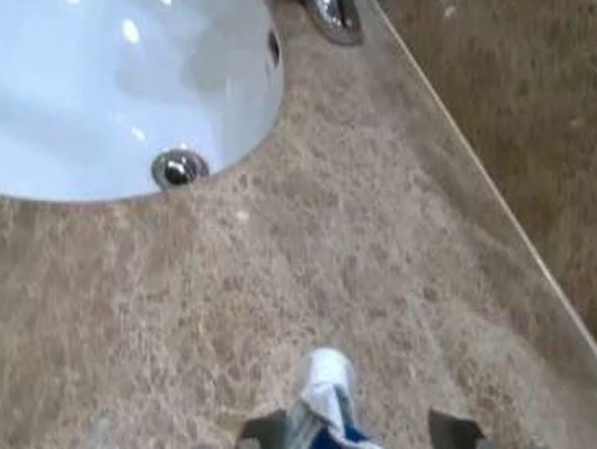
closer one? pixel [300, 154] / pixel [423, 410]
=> pixel [423, 410]
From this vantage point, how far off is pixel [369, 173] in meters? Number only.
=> 0.383
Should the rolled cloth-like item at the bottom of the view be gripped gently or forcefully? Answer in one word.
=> Gently
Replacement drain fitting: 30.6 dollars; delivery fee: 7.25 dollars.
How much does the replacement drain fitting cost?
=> 30.6 dollars
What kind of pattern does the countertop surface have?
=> It has a mottled, stone-like pattern in shades of brown and beige.
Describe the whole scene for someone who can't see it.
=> The view looks down at a brown, stone-like counter with a white basin set into it at the upper left. Shiny metal fittings can be seen at the basin's drain and at the top of the counter. A white and blue cloth-like item sits at the bottom edge between dark gripper tips.
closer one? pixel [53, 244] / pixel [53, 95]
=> pixel [53, 244]
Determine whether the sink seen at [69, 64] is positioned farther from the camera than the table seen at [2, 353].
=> yes
